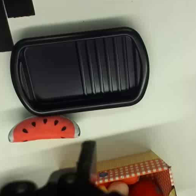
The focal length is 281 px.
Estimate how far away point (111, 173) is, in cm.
56.0
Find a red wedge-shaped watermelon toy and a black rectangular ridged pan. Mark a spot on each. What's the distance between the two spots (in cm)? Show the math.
Red wedge-shaped watermelon toy: pixel (44, 130), depth ≈ 54.4 cm
Black rectangular ridged pan: pixel (50, 72), depth ≈ 55.1 cm
Gap across the image ≈ 11.4 cm
Depth gap = 55.1 - 54.4 = 0.7 cm
Straight-line distance = sqrt(gap across the image^2 + depth gap^2) = sqrt(11.4^2 + 0.7^2) = 11.4 cm
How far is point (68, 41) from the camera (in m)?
0.506
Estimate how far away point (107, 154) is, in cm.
63.7
